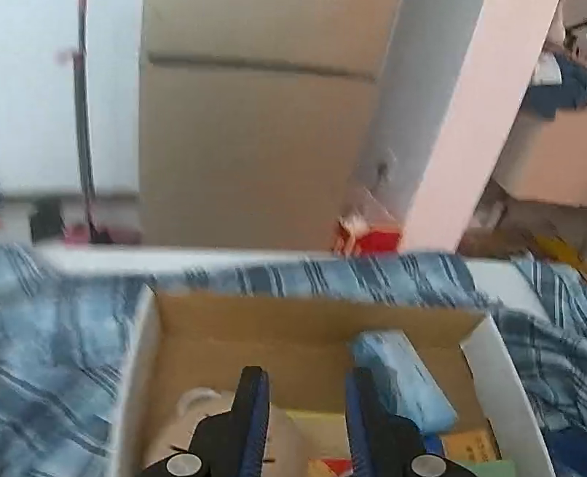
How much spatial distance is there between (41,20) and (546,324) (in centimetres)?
148.4

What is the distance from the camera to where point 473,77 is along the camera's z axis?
41.93 inches

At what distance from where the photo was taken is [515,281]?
1.389ft

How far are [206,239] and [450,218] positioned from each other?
2.510 ft

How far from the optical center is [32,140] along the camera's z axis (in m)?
1.361

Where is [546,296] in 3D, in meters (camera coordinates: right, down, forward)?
(0.255, 0.056, 0.398)

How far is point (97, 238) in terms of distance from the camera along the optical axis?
1.298m

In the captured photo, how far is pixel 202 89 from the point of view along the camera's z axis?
0.895 m

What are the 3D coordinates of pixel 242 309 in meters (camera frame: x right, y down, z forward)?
(-0.033, 0.045, 0.282)

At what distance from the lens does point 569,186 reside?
136.3 centimetres

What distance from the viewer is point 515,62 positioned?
3.437 ft

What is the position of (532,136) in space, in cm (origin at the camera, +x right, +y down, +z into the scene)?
(73.0, -32.4, 121.7)

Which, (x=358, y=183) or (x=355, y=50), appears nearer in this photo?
(x=355, y=50)

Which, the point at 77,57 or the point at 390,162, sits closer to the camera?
the point at 77,57

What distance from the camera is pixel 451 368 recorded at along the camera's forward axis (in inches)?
12.15

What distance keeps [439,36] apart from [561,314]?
3.322ft

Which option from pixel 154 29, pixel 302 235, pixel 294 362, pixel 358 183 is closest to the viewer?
pixel 294 362

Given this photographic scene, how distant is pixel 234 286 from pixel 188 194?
0.754 m

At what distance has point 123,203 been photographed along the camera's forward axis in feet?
5.135

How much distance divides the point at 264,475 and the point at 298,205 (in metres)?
0.968

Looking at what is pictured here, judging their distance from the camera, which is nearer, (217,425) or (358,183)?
(217,425)

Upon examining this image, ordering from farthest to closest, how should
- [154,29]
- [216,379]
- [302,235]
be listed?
[302,235] > [154,29] > [216,379]

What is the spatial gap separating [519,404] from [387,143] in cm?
129.2
